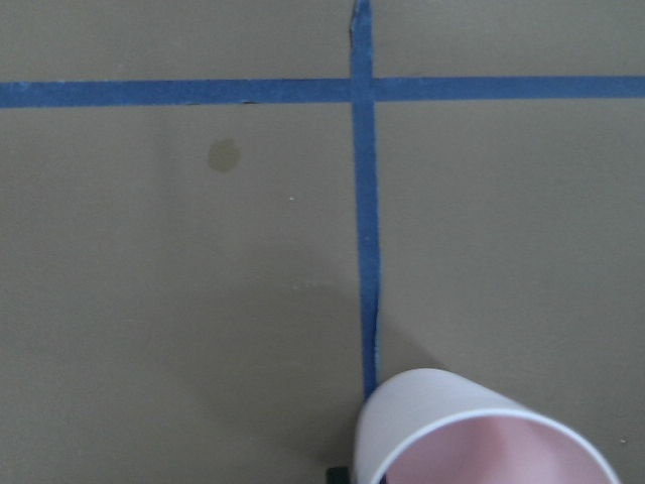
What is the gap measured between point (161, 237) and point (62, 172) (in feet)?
0.150

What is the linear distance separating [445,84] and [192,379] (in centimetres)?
16.8

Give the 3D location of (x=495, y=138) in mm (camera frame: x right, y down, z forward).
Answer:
(78, -48, 211)

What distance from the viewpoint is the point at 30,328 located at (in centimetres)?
18.8

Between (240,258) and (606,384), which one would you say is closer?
(240,258)

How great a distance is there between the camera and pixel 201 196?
19.5 centimetres

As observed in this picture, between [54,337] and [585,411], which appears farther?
[585,411]

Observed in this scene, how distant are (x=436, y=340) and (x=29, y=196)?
0.181 m

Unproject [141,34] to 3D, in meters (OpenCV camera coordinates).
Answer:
(-0.073, -0.085, 0.189)

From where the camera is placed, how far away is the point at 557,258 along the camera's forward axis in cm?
21.8

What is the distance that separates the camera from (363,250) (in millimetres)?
205

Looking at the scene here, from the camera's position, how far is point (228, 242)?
197 mm

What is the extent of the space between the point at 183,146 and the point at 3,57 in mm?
76

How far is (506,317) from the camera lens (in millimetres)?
215

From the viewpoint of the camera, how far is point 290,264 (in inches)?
7.92

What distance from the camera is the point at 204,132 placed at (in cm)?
19.4

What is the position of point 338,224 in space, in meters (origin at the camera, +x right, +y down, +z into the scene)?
(0.007, -0.009, 0.203)

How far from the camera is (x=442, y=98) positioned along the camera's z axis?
0.207 meters

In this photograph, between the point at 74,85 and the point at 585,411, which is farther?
the point at 585,411

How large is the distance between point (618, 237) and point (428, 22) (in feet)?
0.438

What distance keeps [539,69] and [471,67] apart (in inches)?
1.30
